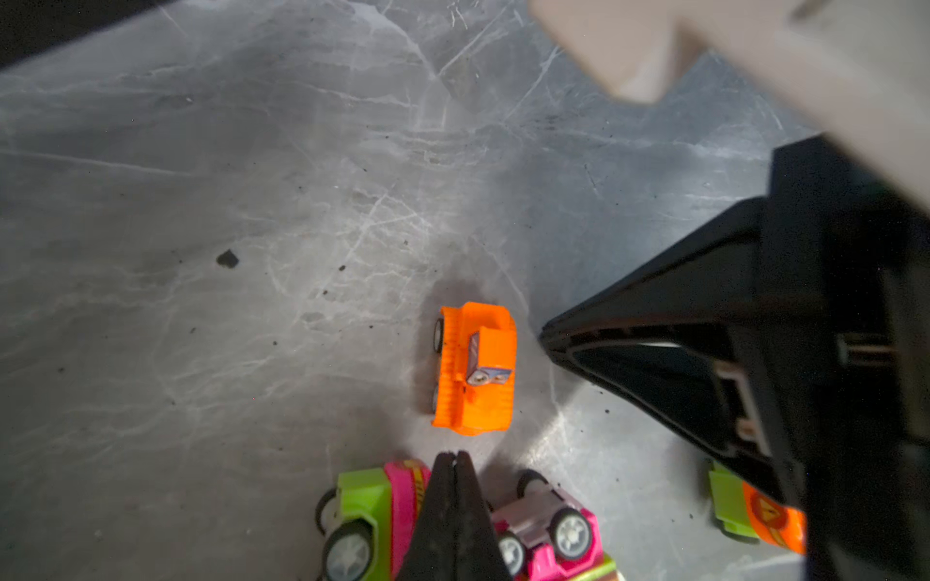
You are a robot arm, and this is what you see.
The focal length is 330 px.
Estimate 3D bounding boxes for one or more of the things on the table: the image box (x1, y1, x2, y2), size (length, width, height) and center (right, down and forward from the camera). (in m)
orange toy truck: [432, 302, 517, 436], [0.041, 0.027, 0.035], [0.002, 0.026, 0.119] m

